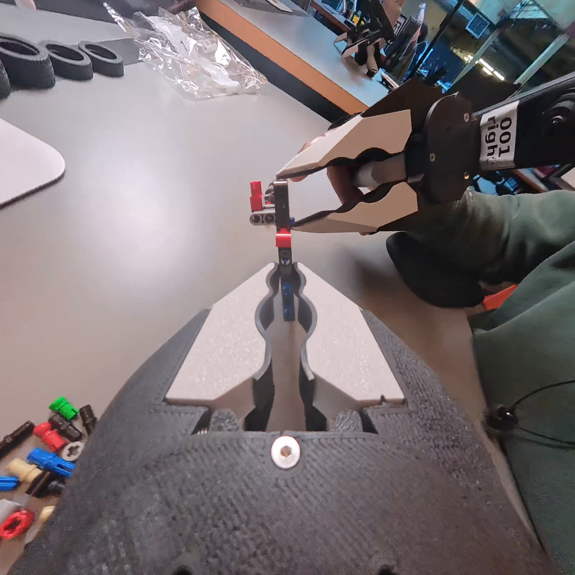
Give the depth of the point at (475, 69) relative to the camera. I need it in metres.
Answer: 0.976 metres
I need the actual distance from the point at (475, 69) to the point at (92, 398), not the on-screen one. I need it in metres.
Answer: 1.532 metres
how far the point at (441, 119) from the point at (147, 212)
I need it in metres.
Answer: 0.238 metres
